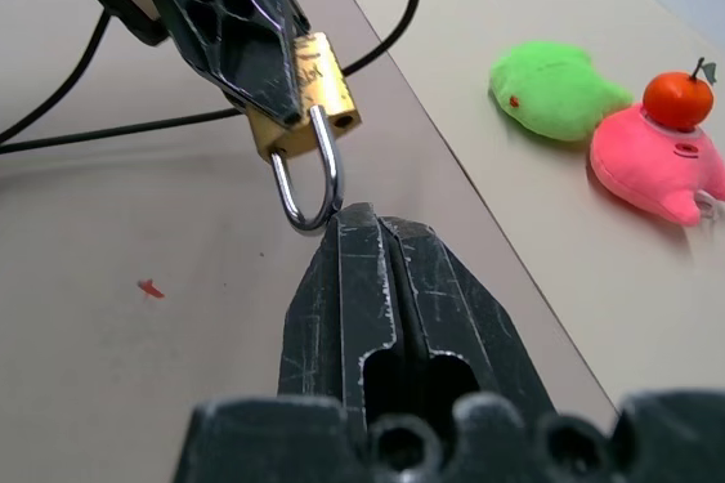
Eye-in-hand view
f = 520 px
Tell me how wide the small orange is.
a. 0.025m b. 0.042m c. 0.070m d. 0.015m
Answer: b. 0.042m
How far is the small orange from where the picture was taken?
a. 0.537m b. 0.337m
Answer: b. 0.337m
